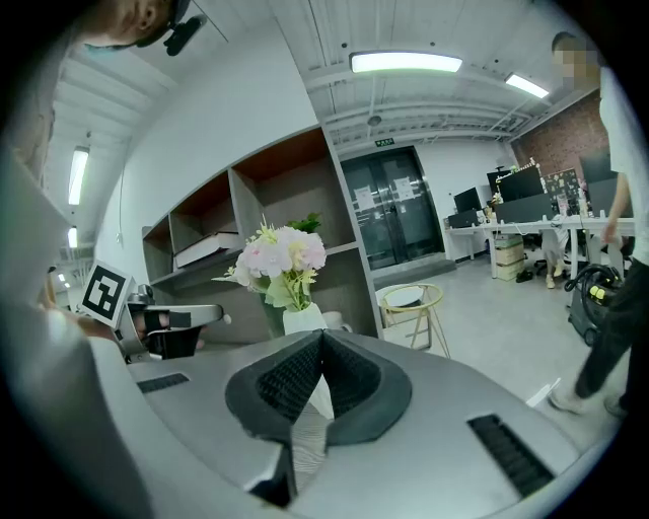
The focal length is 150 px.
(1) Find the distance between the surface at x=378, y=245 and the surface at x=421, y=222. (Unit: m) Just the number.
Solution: 1.031
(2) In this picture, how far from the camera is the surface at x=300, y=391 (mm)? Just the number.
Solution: 77
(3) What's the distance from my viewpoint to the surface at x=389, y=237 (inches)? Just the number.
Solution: 117.8
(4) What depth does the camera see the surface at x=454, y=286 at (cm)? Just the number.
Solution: 190.7
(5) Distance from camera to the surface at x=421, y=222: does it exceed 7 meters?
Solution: Nope
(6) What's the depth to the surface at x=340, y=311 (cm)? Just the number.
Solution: 45.2
